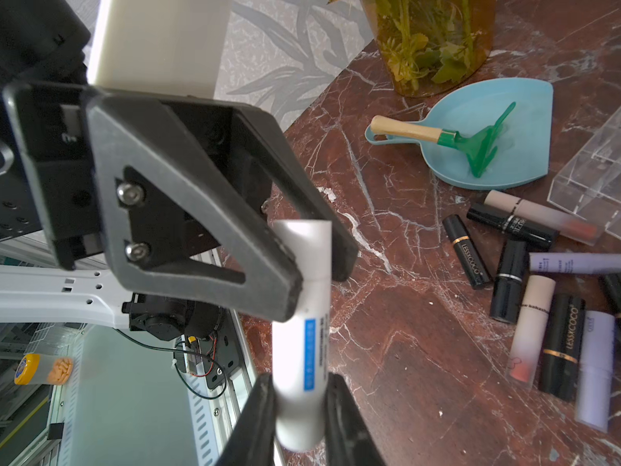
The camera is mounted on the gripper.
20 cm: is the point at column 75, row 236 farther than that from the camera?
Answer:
no
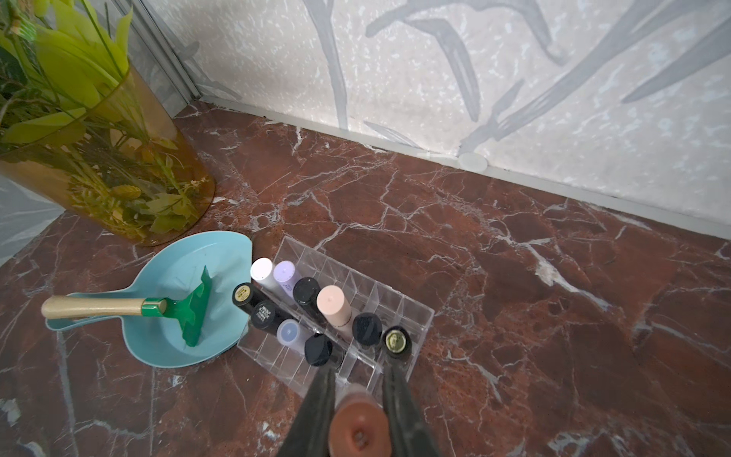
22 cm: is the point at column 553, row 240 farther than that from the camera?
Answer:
yes
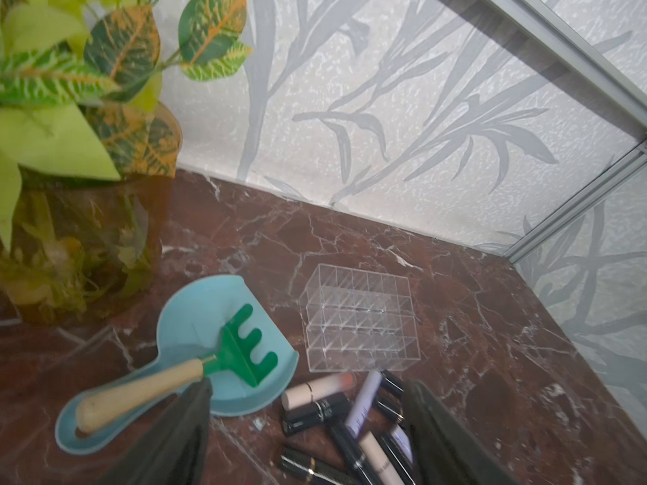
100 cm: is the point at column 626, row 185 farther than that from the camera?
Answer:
no
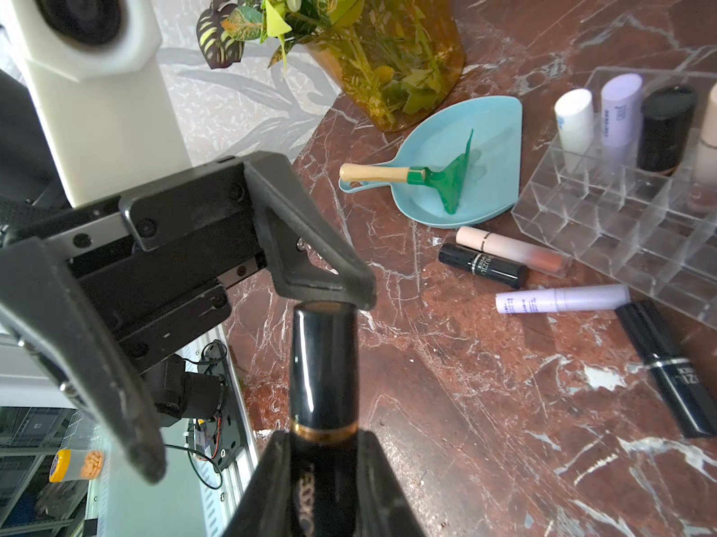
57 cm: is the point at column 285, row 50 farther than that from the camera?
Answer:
no
